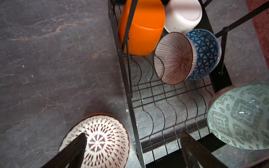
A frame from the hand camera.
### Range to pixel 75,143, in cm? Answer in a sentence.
The camera is 7.9 cm from pixel 75,143.

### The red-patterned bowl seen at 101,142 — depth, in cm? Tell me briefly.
Approximately 20.1 cm.

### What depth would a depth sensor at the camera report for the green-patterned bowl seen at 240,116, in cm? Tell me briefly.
Maybe 19.8 cm.

